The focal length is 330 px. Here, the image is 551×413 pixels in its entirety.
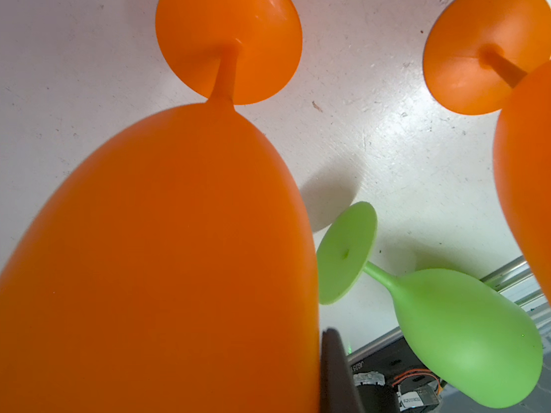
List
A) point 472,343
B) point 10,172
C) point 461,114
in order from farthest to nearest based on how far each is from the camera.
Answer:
point 10,172 > point 472,343 > point 461,114

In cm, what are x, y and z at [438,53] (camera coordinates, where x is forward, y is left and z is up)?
(18.7, -10.0, 8.8)

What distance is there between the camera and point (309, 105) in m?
0.221

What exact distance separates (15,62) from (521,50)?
328 millimetres

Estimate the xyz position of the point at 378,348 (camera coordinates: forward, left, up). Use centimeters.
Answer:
(37.6, -11.5, -14.4)

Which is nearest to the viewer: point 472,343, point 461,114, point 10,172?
point 461,114

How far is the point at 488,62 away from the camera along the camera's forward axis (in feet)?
0.588

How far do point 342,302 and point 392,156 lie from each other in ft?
0.532

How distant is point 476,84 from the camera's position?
0.193 metres

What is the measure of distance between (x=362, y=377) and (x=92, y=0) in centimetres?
42.0

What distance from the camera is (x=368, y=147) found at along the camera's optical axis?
9.19 inches

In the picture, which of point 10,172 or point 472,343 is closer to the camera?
point 472,343

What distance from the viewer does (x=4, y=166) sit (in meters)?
0.292

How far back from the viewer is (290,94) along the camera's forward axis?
219 millimetres

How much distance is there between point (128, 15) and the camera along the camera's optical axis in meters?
0.204

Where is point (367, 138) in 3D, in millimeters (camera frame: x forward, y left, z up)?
(229, -67, 46)

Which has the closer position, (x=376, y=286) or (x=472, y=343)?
(x=472, y=343)

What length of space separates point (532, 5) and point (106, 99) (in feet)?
0.909

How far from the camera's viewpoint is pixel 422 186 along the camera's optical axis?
24.7 cm

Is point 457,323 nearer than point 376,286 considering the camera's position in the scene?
Yes

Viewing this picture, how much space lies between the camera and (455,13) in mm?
174

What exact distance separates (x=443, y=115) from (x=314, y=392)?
19.9 centimetres

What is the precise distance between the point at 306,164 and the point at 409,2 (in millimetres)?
122
